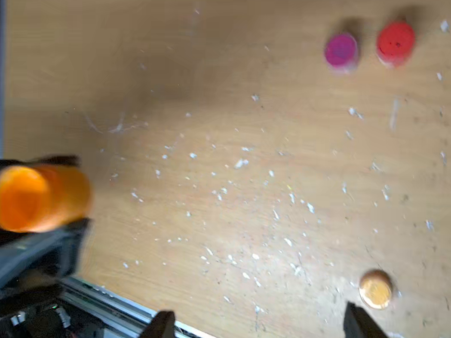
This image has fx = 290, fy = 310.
Consider two statements: the paint jar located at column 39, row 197 is to the right of the red lid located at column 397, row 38, and the paint jar is to the left of the red lid. Which statement holds, the first claim or the second claim?
Answer: the second claim
If the photo is flipped horizontally, on which side of the red lid would the paint jar appear: left or right?
Answer: right
Of the paint jar and the red lid, is the paint jar the one that isn't nearer the camera?
Answer: no
If the picture were mirrored top-to-bottom, would the paint jar then sit nearer the top edge than the red lid?
Answer: yes
If the image is covered over from the bottom upward, is the red lid hidden before the paint jar?
Answer: no
